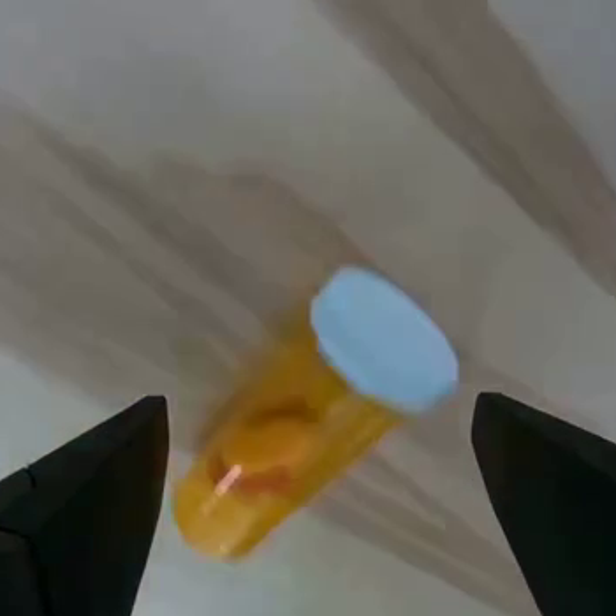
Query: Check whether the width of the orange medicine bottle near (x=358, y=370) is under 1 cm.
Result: No
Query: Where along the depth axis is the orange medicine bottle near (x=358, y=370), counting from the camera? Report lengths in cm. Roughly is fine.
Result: Roughly 11 cm.
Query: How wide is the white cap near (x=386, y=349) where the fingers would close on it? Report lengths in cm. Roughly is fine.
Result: About 2 cm across.
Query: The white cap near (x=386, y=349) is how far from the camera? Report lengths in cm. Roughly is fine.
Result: Maybe 11 cm.
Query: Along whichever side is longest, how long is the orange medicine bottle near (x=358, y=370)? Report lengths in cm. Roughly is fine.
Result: Maybe 7 cm.
